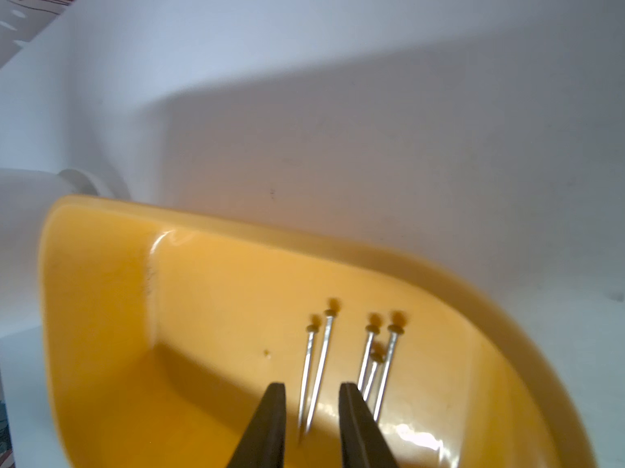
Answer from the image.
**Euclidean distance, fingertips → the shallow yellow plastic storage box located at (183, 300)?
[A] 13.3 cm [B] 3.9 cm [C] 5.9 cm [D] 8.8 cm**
A

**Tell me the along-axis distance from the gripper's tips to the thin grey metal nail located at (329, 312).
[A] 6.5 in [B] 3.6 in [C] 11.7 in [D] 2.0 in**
D

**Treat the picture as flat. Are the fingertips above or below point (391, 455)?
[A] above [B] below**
A

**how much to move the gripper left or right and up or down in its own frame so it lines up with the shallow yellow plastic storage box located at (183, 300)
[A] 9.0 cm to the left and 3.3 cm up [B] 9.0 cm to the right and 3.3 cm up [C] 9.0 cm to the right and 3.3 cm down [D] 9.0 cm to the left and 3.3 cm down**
D

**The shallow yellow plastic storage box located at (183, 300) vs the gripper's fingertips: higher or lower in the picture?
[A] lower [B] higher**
B

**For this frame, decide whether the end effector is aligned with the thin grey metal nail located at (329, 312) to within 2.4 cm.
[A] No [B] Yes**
B

